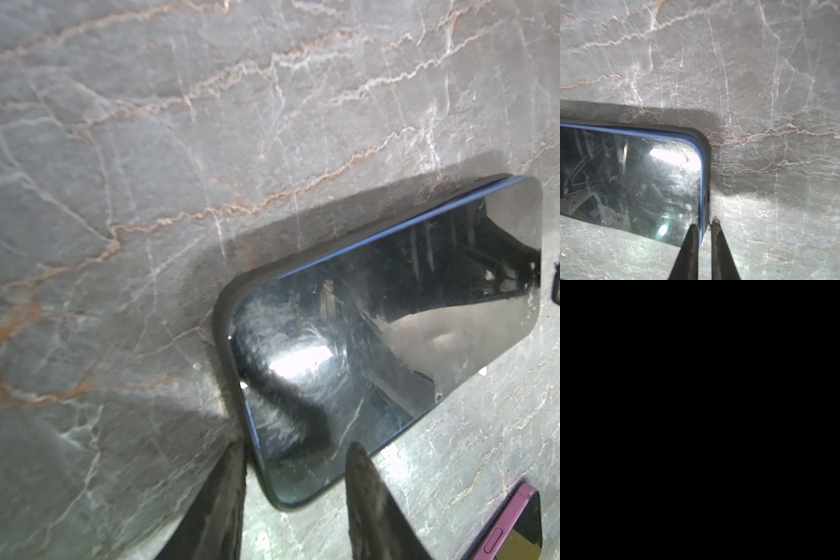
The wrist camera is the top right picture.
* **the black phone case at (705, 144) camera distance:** 0.100 metres.
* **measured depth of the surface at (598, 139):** 0.107 metres.
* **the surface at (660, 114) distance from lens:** 0.105 metres.
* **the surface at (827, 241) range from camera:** 0.105 metres.
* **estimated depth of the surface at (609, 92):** 0.108 metres.
